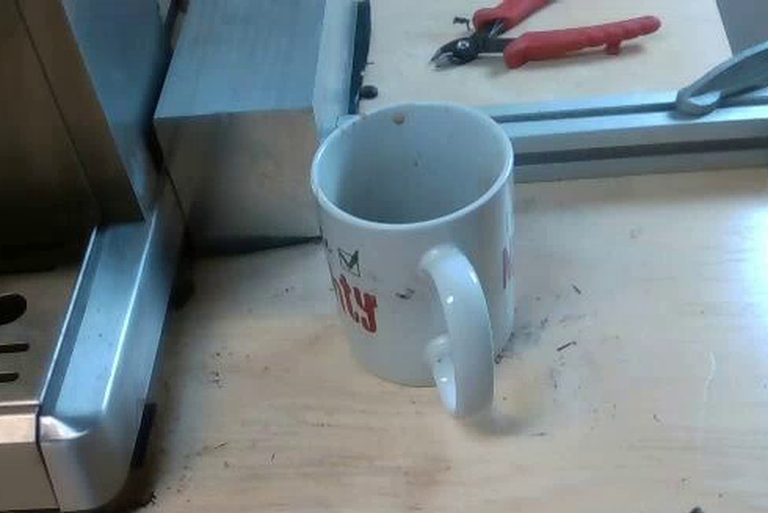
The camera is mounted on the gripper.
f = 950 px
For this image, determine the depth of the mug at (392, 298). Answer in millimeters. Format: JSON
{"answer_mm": 396}
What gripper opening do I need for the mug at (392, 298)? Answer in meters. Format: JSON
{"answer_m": 0.081}
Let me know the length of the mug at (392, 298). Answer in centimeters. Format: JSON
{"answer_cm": 12.6}
